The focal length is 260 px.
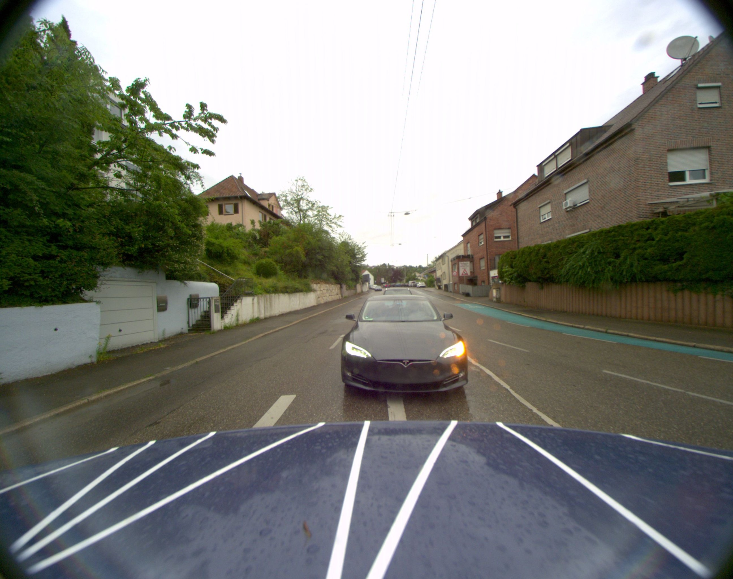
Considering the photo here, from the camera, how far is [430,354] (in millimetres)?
3630

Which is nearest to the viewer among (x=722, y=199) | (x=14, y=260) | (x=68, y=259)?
(x=14, y=260)

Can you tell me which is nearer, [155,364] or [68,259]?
[68,259]

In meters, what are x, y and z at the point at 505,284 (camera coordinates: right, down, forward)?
(10.62, -0.59, 19.88)

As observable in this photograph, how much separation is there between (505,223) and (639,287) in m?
19.3

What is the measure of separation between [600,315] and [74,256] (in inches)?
725

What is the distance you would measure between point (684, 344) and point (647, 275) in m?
3.74

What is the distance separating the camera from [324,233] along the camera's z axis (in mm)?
29790

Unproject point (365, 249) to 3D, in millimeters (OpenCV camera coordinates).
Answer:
(-570, -8874, 52866)

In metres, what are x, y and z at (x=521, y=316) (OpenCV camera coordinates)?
(8.31, 1.32, 13.92)

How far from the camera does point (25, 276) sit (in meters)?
4.99

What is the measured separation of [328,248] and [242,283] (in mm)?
19395

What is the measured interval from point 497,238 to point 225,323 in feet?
91.1

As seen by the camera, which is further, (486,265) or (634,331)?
(486,265)

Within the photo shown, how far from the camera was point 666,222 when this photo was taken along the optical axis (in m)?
9.44

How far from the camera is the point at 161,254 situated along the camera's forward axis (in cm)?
937

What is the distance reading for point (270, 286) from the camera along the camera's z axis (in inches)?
639

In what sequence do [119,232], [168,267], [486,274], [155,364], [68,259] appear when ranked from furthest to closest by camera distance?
[486,274] > [168,267] > [119,232] > [155,364] > [68,259]

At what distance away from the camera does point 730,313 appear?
8389 mm

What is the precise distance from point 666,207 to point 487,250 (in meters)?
16.7

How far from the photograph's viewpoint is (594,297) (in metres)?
12.0

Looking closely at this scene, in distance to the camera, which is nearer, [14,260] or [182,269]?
[14,260]

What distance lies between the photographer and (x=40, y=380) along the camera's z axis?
17.4 feet
